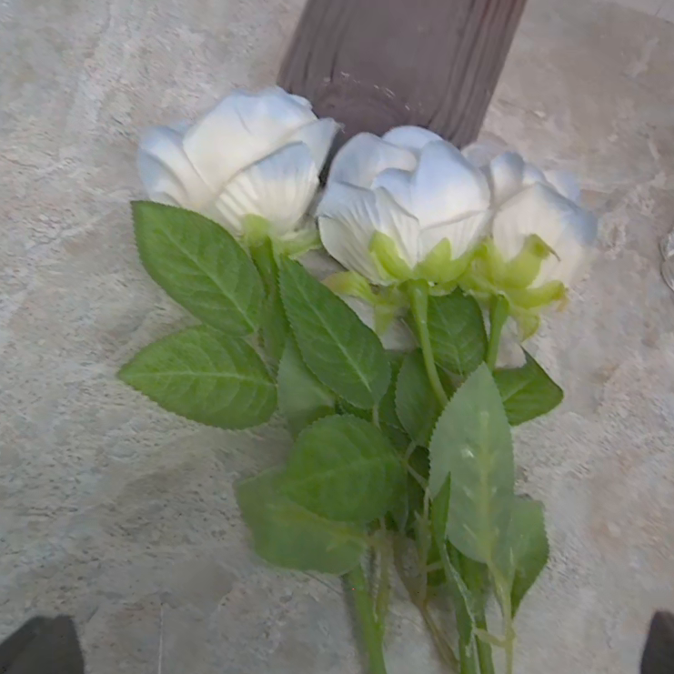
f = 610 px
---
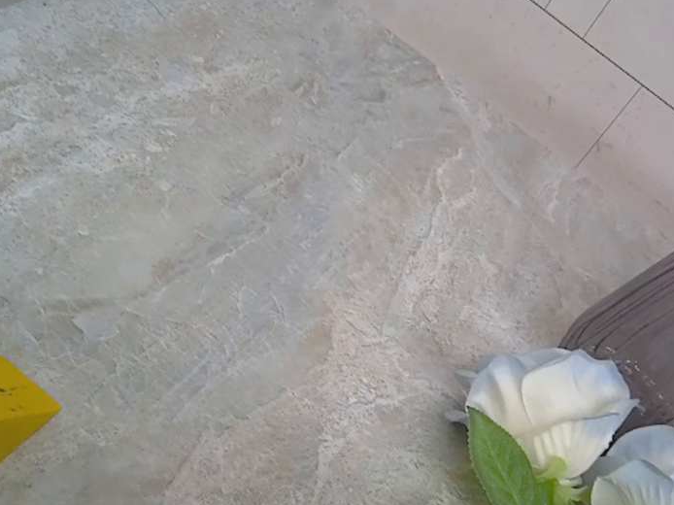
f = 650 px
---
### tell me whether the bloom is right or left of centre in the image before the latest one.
Left.

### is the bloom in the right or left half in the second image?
Right.

